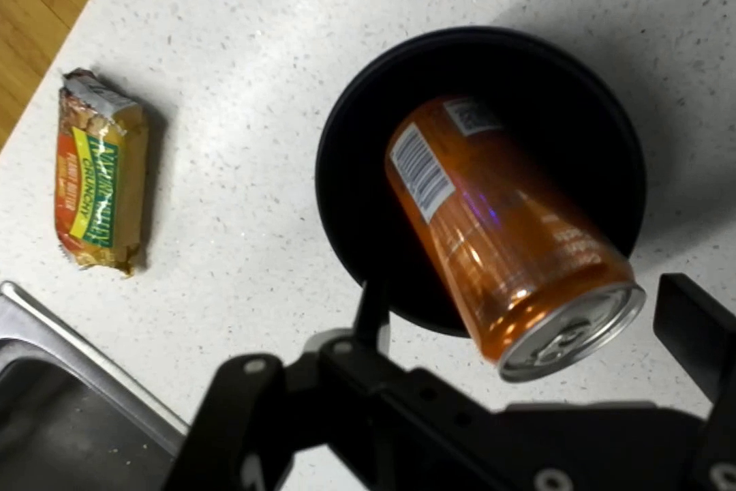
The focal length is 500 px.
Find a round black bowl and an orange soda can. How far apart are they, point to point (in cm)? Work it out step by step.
Round black bowl: at (353, 184), depth ≈ 20.0 cm
Orange soda can: at (510, 231), depth ≈ 15.0 cm
Offset across the image ≈ 5.8 cm
Depth offset = 20.0 - 15.0 = 5.0 cm
Total distance = √(offset across the image² + depth offset²) = √(5.8² + 5.0²) = 7.7 cm
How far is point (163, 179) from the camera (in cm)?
27.6
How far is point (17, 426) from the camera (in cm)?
46.1
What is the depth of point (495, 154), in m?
0.17
